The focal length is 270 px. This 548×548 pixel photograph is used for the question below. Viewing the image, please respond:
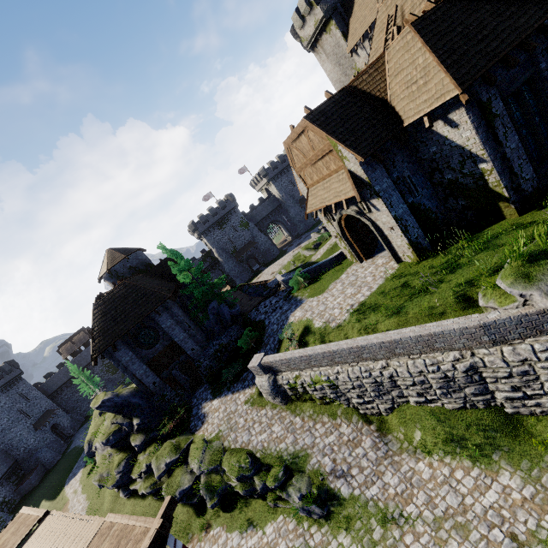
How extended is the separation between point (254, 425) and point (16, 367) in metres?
56.0

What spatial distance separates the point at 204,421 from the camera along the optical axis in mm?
18938

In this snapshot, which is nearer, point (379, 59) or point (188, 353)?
point (379, 59)

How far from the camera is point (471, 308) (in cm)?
1009

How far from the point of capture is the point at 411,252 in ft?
45.4

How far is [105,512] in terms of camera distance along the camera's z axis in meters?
21.3

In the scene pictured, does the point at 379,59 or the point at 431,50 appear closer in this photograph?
the point at 431,50

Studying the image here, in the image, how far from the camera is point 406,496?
10242mm

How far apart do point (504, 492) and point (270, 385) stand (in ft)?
34.5

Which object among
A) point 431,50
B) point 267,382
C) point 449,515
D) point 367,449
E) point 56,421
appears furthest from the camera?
point 56,421

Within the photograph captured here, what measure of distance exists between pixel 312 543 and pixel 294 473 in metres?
2.54

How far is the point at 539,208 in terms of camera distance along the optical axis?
11.4 m

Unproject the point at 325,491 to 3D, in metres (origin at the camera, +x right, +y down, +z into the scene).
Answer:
(2.24, 9.41, 11.84)

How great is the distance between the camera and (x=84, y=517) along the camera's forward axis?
11852mm

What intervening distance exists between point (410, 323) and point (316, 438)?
755 centimetres

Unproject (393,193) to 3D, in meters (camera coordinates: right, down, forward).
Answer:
(5.71, -3.83, 13.09)

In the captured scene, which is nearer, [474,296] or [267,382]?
[474,296]

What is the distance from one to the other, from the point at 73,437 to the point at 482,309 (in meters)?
63.4

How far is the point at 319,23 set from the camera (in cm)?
3528

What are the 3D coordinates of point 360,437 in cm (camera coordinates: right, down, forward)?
(404, 766, 1287)

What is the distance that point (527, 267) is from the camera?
8391mm

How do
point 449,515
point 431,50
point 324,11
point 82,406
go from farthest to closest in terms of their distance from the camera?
point 82,406
point 324,11
point 431,50
point 449,515

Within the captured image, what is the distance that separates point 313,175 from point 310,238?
3719cm
